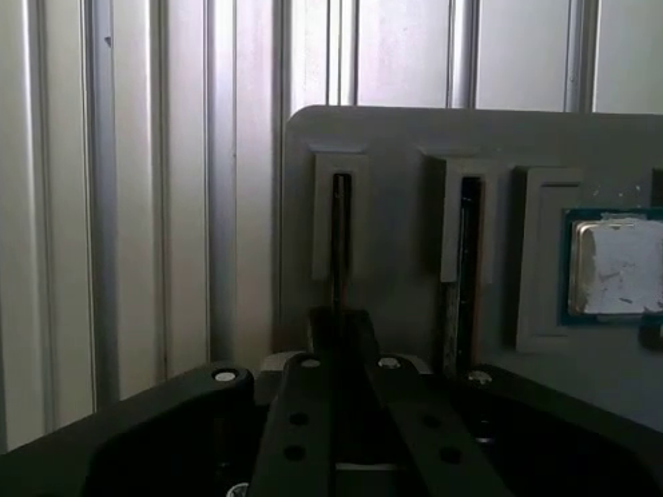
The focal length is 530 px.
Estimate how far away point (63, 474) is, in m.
0.08
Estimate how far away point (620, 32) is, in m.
0.17
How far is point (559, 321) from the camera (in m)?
0.16
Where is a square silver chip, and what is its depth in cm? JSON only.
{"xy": [622, 255], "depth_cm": 15.7}
